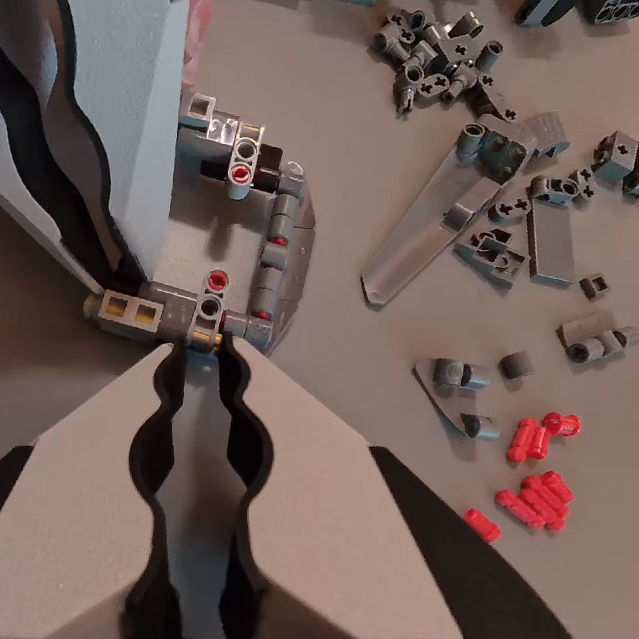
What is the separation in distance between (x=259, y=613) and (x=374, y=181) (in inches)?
6.53

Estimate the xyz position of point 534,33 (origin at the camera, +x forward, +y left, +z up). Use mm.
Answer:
(269, -83, 116)

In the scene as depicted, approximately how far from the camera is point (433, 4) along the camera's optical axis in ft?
0.83

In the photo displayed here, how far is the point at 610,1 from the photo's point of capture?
0.913 feet

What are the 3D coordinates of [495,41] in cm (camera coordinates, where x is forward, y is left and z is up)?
(24.5, -6.2, 10.5)

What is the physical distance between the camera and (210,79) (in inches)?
7.69

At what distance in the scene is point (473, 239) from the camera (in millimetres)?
208

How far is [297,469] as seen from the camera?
8.7 cm

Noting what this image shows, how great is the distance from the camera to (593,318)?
21.4cm

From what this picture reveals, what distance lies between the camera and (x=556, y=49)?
0.884 ft

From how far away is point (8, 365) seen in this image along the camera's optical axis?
0.13 metres

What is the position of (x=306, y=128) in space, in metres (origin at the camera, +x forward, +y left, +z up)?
(0.203, 0.009, 0.066)

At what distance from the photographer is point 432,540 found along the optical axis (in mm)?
78
